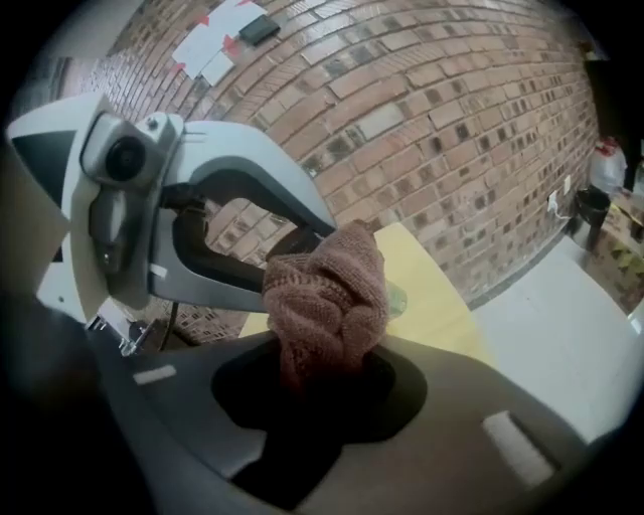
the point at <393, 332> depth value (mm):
198
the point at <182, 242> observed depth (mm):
67
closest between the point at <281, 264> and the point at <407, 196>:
point at <281, 264>
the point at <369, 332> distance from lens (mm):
66
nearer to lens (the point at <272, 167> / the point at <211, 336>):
point at <272, 167>
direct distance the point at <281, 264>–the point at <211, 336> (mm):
1542
